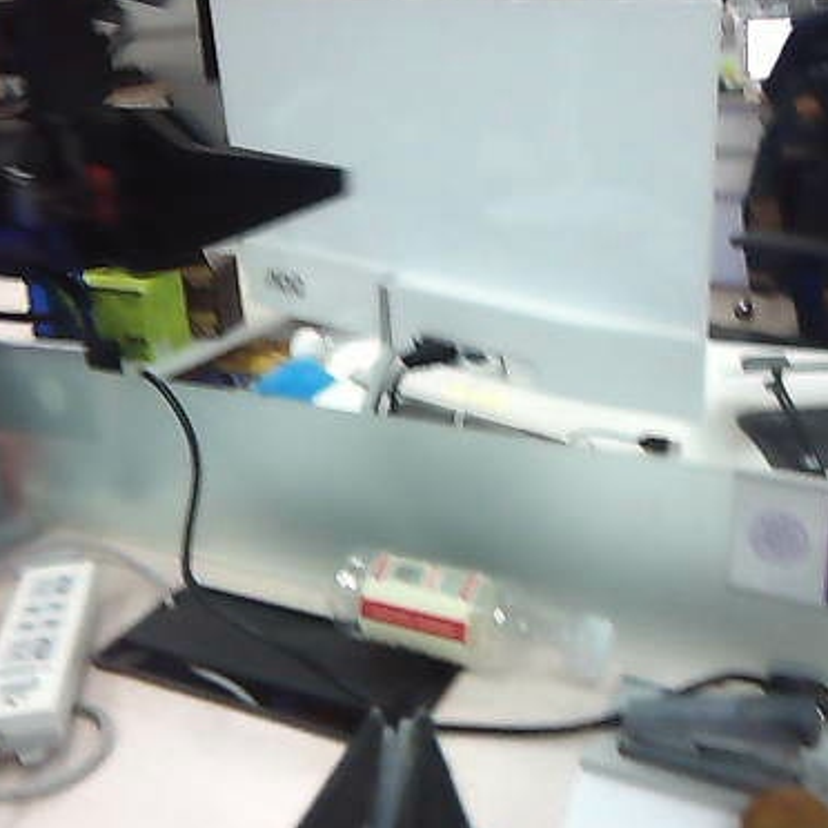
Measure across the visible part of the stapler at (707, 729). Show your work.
Physical size ≈ 11.4 cm
Edges: (623, 712), (813, 752)
Apparent size = √((813 − 623)² + (752 − 712)²) = 194 px
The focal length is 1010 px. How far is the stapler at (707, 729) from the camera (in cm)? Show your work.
Depth = focal length × physical size ÷ apparent size = 1010 × 11.4 ÷ 194 = 59.4 cm
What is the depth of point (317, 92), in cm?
92.0
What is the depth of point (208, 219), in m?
0.379
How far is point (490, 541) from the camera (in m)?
0.757
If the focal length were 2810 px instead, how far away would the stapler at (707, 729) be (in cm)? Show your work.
Depth = focal length × physical size ÷ apparent size = 2810 × 11.4 ÷ 194 = 165.1 cm
